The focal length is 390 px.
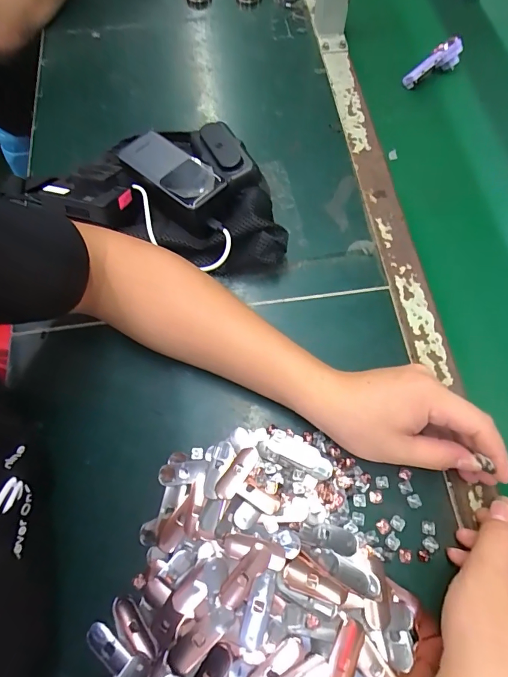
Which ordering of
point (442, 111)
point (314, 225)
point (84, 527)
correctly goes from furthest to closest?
point (442, 111)
point (314, 225)
point (84, 527)

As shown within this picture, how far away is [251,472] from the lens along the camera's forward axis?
348 mm

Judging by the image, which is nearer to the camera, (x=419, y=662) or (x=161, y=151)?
(x=419, y=662)

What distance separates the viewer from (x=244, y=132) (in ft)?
1.640

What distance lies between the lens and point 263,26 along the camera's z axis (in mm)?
551

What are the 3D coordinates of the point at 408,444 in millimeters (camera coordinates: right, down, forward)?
(119, 82, 303)

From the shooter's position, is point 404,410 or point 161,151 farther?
point 161,151

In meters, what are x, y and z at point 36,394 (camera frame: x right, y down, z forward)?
(-0.214, 0.055, 0.387)

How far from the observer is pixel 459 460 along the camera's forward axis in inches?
12.26

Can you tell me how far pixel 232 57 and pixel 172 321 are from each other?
1.454 ft

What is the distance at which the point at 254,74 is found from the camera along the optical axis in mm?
542

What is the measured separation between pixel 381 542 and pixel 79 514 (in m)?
0.261

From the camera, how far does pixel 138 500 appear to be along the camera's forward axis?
13.68 inches

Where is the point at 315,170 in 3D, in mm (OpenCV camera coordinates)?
(73, -199, 468)

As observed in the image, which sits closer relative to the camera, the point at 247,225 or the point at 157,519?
the point at 157,519

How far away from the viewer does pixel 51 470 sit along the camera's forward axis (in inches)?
14.15

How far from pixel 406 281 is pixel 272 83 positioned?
0.324 metres

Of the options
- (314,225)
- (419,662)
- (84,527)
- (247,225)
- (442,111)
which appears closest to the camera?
(419,662)

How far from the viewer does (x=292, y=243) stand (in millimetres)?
437

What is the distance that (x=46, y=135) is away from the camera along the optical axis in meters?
0.498

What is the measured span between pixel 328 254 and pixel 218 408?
20.8cm

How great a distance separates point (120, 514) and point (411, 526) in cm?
25.0

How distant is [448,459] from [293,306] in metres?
0.200
